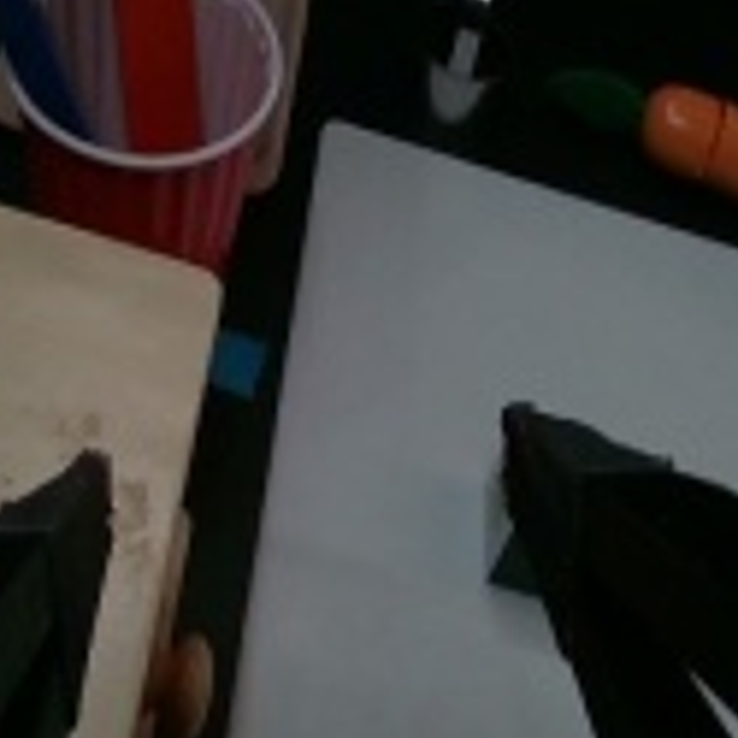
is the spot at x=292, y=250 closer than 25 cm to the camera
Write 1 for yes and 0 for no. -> 0
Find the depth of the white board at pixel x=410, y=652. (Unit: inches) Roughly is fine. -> Around 14 in.
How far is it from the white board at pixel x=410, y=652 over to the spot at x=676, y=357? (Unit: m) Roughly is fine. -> About 0.19 m apart.
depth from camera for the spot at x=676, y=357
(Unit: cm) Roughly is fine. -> 46 cm.
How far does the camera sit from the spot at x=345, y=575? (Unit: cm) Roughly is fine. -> About 36 cm from the camera.
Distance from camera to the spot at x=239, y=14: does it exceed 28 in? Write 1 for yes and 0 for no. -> 0
